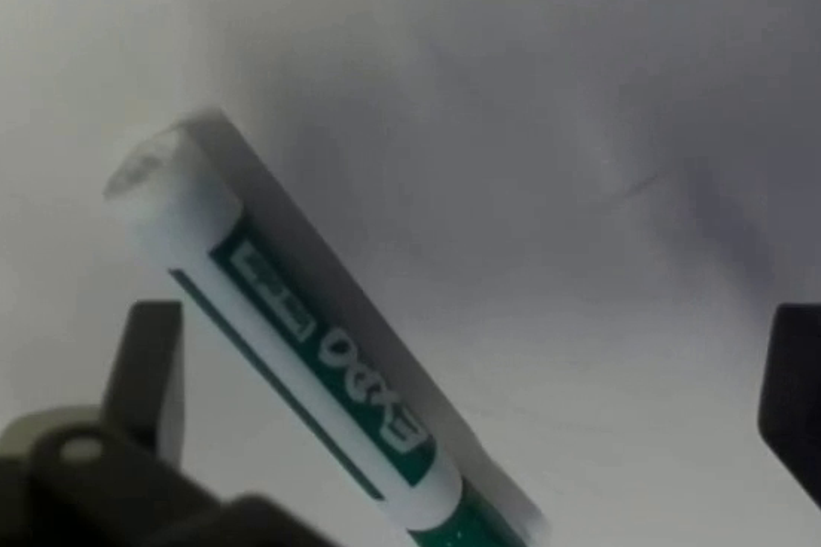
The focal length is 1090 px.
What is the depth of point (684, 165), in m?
0.197
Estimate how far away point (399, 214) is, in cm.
19.9
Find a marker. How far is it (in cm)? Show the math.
Pixel: (171, 199)
Edges: (284, 400), (357, 339)
Size in pixels = √((357 − 284)² + (400 − 339)²) = 95 px
True size ≈ 1.7 cm
Depth = focal length × true size ÷ size in pixels = 1090 × 1.7 ÷ 95 = 19.5 cm
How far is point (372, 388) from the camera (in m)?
0.199
